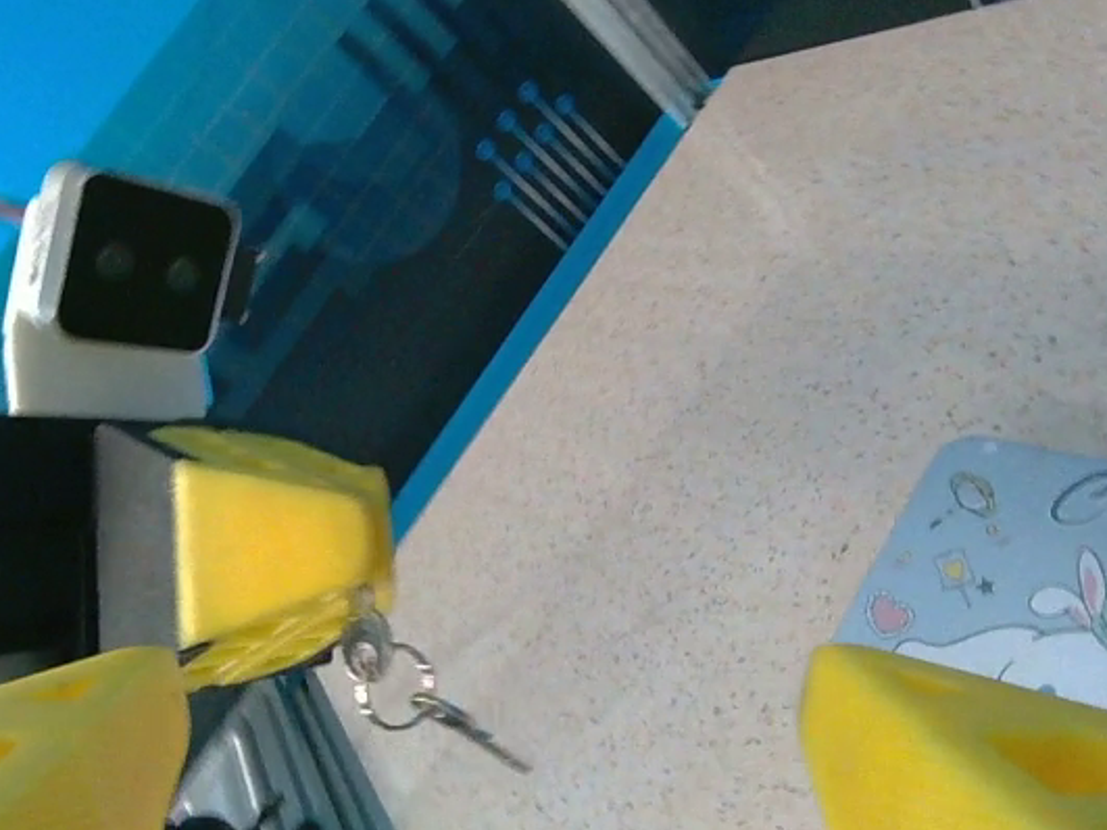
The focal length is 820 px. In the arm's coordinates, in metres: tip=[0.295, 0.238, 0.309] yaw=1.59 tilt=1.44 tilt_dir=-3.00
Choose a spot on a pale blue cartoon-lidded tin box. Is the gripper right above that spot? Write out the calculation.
Pale blue cartoon-lidded tin box: pixel (1005, 578)
Where the gripper would land: below the picture
Gap right in the picture ~ 0.033 m
Gap up in the picture ~ 0.128 m
Picture right, in the arm's axes = (cos(yaw), sin(yaw)) = (cos(1.59), sin(1.59)) = (-0.019, 1.000)
Picture up, in the arm's axes = (-sin(yaw), cos(yaw)) = (-1.000, -0.019)
Move = gap right * picture right + gap up * picture up = 0.033 * (-0.019, 1.000) + 0.128 * (-1.000, -0.019) = (-0.129, 0.031) m
Goal = tip + move = (0.295, 0.238) + (-0.129, 0.031) = (0.166, 0.269) m
Length of the move = sqrt((-0.129)**2 + 0.031**2) = 0.133 m
Lined up (within 0.02 m)? 0.133 >= 0.02, so no
